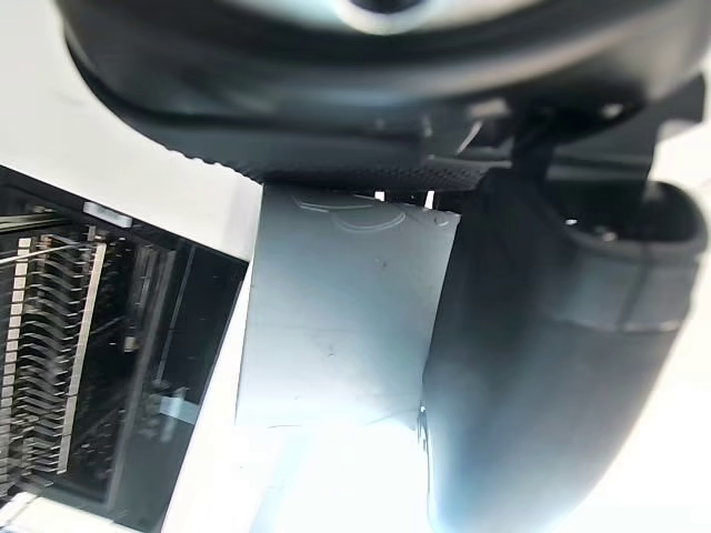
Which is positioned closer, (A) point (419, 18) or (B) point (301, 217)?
(A) point (419, 18)

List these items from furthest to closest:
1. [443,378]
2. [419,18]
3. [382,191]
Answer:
[382,191] > [443,378] > [419,18]

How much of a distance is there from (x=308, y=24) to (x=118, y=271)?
568 mm

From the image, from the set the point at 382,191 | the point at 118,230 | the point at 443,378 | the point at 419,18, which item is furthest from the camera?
the point at 118,230

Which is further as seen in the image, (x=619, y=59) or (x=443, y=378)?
(x=443, y=378)

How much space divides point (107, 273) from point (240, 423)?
1.739 feet

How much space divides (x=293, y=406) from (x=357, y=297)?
0.032 metres

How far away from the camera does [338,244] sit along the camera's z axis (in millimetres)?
84

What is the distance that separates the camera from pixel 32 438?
557mm

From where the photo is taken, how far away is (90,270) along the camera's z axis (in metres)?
0.476

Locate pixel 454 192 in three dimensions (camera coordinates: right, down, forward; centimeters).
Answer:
(2.4, -2.6, 9.5)

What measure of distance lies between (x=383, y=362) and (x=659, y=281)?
0.055m

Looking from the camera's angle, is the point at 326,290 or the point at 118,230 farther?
the point at 118,230

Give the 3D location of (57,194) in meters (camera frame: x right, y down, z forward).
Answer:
(-0.424, -0.120, 0.440)

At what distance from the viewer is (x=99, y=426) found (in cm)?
55.7

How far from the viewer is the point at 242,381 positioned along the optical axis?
0.277 feet

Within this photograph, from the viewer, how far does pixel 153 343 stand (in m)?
0.506

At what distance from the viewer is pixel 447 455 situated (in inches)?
2.55

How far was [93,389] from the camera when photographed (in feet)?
1.765

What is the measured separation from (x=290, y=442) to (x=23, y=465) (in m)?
0.822

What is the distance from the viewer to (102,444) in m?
0.566

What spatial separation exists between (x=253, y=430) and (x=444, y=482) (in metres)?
0.049

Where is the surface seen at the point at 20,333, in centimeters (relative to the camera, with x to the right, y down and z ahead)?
(-53.6, 7.6, 49.4)
